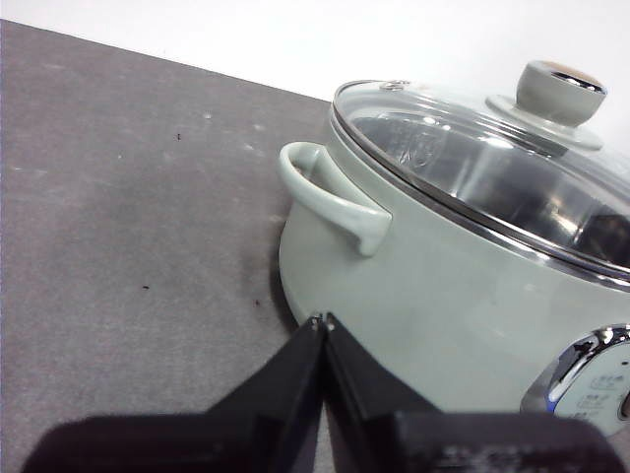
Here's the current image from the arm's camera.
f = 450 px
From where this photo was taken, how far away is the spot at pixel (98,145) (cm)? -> 42.7 cm
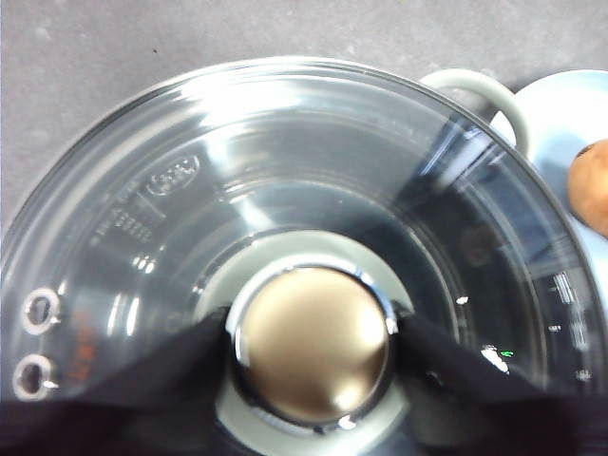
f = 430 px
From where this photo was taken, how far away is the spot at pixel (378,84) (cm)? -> 15.6 cm
